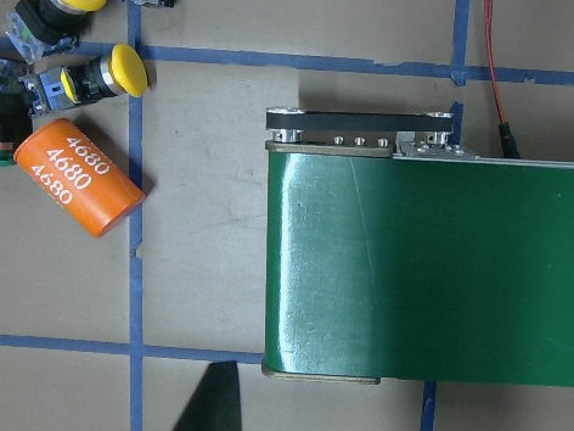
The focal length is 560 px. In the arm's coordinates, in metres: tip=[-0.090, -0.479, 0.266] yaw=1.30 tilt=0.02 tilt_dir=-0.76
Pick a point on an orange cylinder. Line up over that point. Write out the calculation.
Orange cylinder: pixel (74, 172)
Spot straight below the gripper: (388, 216)
Gap right in the image ~ -0.216 m
Gap up in the image ~ 0.027 m
Image right, in the arm's axes = (cos(yaw), sin(yaw)) = (cos(1.30), sin(1.30)) = (0.267, 0.964)
Image up, in the arm's axes = (-sin(yaw), cos(yaw)) = (-0.964, 0.267)
Move = gap right * image right + gap up * image up = -0.216 * (0.267, 0.964) + 0.027 * (-0.964, 0.267) = (-0.084, -0.201) m
Target = tip + move = (-0.090, -0.479) + (-0.084, -0.201) = (-0.174, -0.680) m
Length of the move = sqrt((-0.084)**2 + (-0.201)**2) = 0.218 m
Lined up before the move (within 0.02 m)? 0.218 >= 0.02, so no
